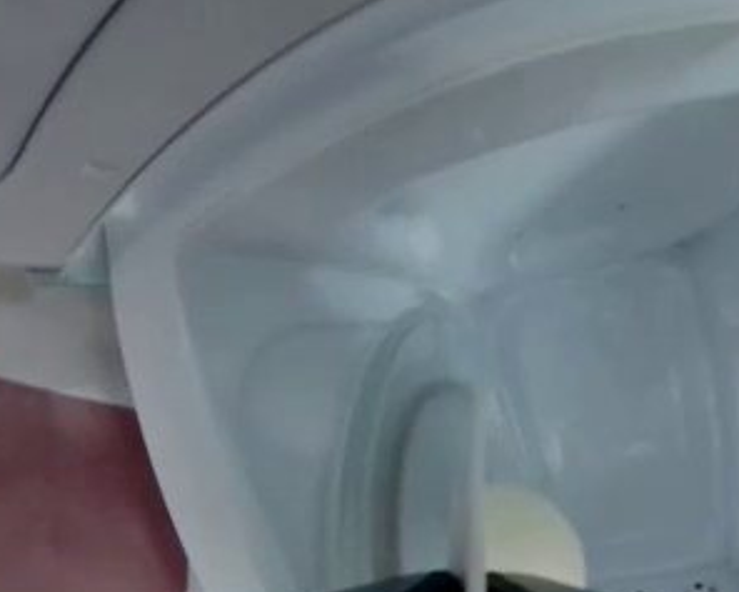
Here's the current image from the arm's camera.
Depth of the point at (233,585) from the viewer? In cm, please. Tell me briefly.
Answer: Measured from the camera, the point at (233,585) is 7.6 cm away.
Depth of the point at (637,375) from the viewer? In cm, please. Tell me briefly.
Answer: Measured from the camera, the point at (637,375) is 24.9 cm away.
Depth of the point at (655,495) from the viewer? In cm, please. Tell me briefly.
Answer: Measured from the camera, the point at (655,495) is 22.4 cm away.
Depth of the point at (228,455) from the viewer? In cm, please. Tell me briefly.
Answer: Measured from the camera, the point at (228,455) is 8.2 cm away.
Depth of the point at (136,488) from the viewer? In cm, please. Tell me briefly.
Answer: Measured from the camera, the point at (136,488) is 9.3 cm away.
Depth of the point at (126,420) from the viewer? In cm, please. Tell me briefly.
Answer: Measured from the camera, the point at (126,420) is 10.0 cm away.
